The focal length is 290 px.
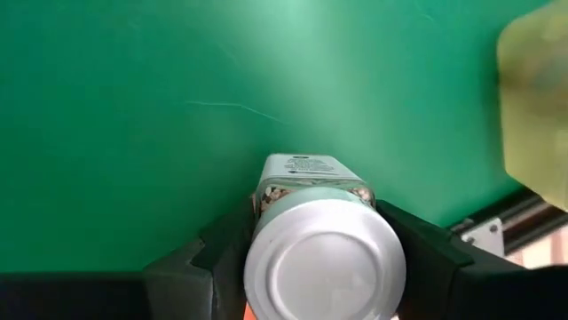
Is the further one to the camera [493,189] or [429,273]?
[493,189]

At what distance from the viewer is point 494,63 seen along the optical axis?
10.45 inches

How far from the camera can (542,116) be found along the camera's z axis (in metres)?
0.246

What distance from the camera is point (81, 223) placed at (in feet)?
0.774

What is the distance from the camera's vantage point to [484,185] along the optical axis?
318 mm

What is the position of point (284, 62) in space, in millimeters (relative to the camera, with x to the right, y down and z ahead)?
(-3, -77, 225)

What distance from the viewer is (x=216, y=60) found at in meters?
0.213

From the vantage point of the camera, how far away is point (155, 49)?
0.202 m

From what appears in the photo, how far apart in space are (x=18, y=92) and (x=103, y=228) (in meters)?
0.117

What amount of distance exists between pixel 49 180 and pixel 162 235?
9.5cm

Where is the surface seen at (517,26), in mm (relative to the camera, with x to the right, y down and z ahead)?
(201, -119, 250)

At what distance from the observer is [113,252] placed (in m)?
0.251

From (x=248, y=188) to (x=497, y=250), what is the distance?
29.3 centimetres

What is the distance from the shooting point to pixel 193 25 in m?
0.202

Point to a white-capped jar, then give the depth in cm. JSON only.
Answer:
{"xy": [321, 258], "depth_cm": 7.3}

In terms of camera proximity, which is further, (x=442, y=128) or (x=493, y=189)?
(x=493, y=189)

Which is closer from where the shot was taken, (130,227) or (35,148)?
(35,148)

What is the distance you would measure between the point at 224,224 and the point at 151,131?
0.558ft
